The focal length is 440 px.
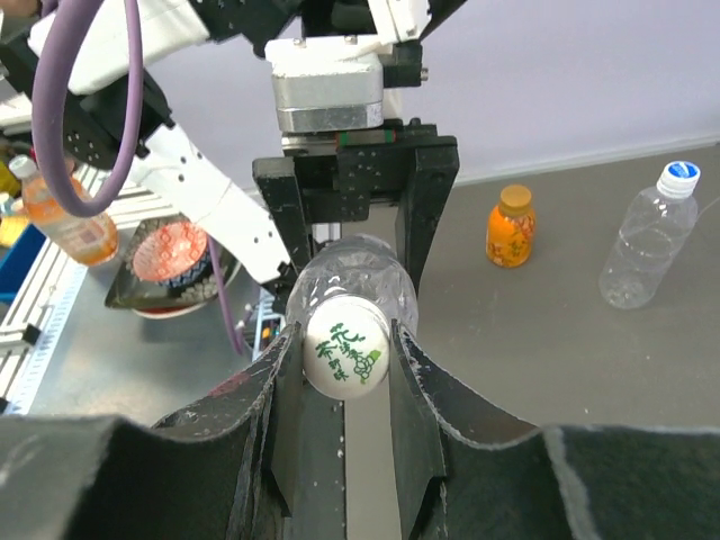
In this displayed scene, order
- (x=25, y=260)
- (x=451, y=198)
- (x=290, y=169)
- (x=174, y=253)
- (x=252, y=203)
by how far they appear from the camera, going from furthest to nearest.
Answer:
(x=25, y=260)
(x=451, y=198)
(x=174, y=253)
(x=252, y=203)
(x=290, y=169)

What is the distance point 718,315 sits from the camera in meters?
0.545

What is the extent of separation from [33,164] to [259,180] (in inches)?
26.38

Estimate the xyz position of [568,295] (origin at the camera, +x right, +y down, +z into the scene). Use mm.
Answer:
(285, 29, 599)

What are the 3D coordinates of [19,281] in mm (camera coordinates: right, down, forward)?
(-1105, 26, 1415)

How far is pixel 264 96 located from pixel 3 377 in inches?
23.69

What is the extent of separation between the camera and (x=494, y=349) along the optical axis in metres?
0.572

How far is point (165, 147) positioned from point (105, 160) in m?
0.055

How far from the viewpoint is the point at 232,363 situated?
625 mm

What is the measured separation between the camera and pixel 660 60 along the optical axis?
67.5 centimetres

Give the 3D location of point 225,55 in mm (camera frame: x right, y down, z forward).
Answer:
(-200, -324, 651)

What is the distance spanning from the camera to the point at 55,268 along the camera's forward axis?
80.9 centimetres

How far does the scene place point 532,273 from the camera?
2.063 feet

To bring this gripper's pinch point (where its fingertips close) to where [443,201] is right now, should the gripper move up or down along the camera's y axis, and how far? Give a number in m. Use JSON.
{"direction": "up", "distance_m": 0.059}

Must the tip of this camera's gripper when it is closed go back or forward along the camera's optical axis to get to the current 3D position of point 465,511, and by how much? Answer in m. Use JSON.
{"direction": "back", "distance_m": 0.094}

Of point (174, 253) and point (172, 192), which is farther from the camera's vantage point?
point (174, 253)

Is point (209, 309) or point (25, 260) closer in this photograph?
point (209, 309)

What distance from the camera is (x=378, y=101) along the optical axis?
0.554ft

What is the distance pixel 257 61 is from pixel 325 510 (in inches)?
24.40

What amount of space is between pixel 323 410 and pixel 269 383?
49.5 centimetres

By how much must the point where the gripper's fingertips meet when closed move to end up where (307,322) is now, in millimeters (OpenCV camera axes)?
(-14, -4, 3)

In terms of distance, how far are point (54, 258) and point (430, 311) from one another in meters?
0.713

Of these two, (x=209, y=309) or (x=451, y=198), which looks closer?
(x=209, y=309)

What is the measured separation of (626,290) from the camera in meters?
0.547

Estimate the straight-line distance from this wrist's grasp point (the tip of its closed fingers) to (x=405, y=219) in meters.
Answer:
0.118

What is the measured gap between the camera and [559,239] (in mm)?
656

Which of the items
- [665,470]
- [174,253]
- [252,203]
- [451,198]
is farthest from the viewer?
[451,198]
